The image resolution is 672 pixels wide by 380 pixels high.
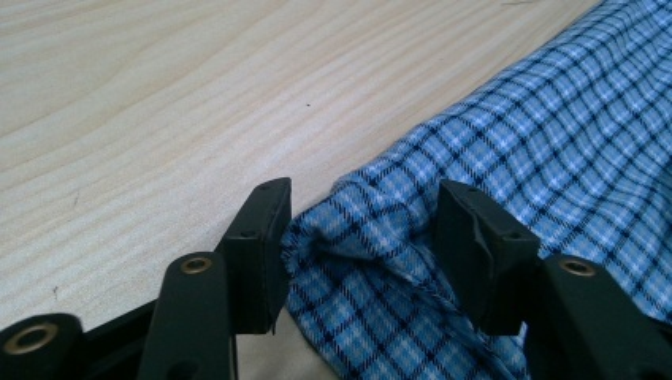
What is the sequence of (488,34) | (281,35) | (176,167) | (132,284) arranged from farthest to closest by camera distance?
(488,34) > (281,35) > (176,167) > (132,284)

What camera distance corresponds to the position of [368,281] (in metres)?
0.101

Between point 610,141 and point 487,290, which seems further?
point 610,141

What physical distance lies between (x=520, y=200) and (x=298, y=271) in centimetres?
7.1

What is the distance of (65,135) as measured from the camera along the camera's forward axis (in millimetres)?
117

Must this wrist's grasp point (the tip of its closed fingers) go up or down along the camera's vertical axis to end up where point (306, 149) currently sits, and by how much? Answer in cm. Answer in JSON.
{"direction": "up", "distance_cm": 2.3}

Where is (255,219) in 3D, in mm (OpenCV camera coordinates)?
(-18, 6, 76)

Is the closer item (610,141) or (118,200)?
(118,200)

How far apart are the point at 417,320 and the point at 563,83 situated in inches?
4.19

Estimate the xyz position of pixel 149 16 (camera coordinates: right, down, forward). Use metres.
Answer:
(-0.083, -0.078, 0.153)

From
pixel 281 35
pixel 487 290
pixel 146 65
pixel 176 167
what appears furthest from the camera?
pixel 281 35

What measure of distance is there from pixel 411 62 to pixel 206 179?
10.8 centimetres

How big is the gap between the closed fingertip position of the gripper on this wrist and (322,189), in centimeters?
1.8

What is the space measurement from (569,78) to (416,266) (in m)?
0.107

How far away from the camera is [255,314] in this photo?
0.070 meters

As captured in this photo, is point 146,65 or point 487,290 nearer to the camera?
point 487,290

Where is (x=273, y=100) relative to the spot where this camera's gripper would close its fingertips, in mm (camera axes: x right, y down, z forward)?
(-35, -43, 25)

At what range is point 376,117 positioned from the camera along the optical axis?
142 mm

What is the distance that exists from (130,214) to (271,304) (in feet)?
0.206

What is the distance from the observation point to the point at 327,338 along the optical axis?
9.5 cm

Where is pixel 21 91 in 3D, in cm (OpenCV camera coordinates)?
(-11.3, -3.6, 12.3)

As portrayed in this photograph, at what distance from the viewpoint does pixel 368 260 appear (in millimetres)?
98

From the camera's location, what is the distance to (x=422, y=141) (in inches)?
4.26

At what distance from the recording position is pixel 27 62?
13.0cm

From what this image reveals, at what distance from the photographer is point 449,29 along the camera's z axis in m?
0.181

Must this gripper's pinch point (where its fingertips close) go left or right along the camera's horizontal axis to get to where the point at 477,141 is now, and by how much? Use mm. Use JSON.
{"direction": "right", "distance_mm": 36}

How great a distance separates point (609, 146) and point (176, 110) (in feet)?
0.541
